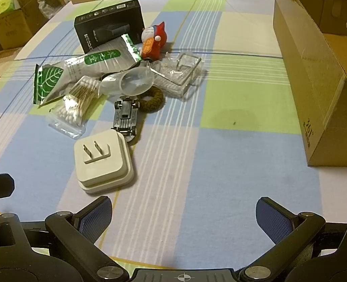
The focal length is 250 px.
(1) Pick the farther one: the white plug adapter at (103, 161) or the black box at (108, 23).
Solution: The black box
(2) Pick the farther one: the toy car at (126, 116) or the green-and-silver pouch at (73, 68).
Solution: The green-and-silver pouch
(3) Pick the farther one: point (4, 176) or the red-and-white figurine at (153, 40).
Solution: The red-and-white figurine at (153, 40)
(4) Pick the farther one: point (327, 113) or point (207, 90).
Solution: Point (207, 90)
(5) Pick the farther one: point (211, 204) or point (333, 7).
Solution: Point (333, 7)
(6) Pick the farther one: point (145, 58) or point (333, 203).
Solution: Point (145, 58)
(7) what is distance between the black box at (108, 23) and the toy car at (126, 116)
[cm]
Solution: 21.8 centimetres
